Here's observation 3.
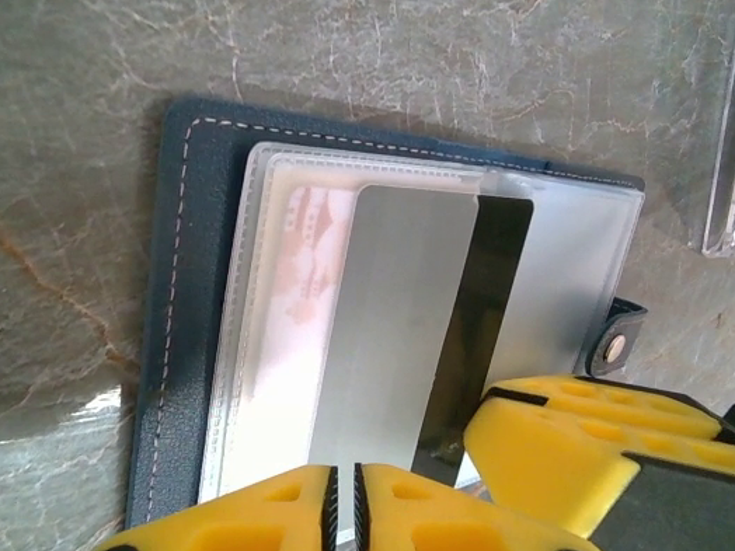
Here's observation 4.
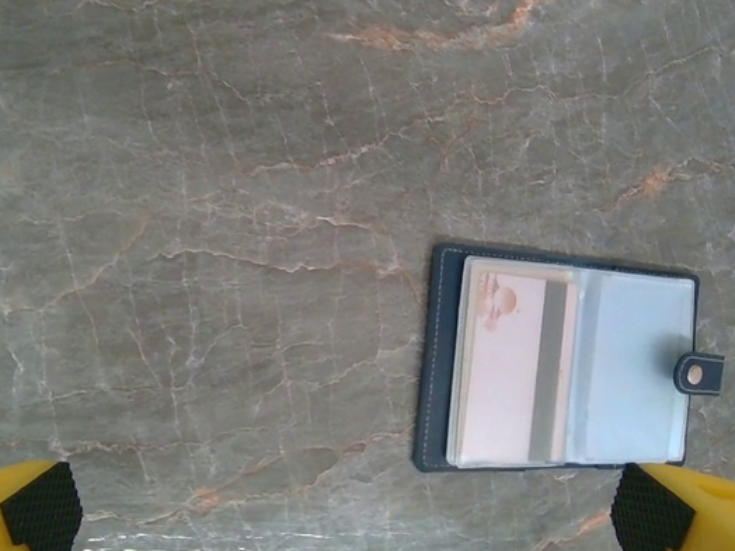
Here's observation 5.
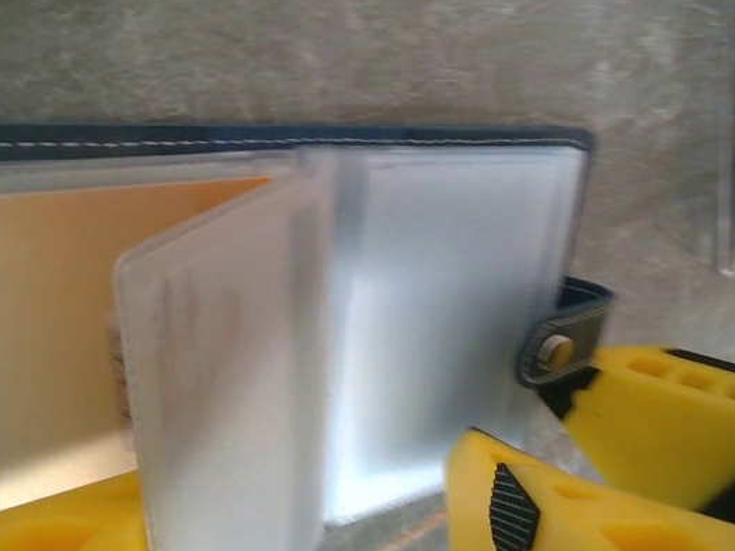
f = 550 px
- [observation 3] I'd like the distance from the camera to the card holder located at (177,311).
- 9.4 centimeters.
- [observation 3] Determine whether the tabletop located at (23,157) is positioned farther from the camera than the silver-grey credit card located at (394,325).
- No.
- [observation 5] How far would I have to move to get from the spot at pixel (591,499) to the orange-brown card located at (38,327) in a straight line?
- 9.1 centimeters.
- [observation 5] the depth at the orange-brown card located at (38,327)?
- 9.1 centimeters.
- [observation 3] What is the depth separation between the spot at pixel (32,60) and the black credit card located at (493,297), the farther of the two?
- 7.2 centimeters.
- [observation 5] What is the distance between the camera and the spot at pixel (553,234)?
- 14.3 centimeters.
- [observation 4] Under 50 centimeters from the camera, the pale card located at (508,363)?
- Yes.
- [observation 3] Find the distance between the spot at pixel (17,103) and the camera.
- 7.2 centimeters.
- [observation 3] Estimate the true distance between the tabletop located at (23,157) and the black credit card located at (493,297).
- 10.8 centimeters.
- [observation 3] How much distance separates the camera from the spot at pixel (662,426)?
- 14.8 centimeters.
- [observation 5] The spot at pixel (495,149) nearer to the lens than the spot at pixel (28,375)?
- No.
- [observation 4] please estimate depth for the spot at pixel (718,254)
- 31.6 centimeters.
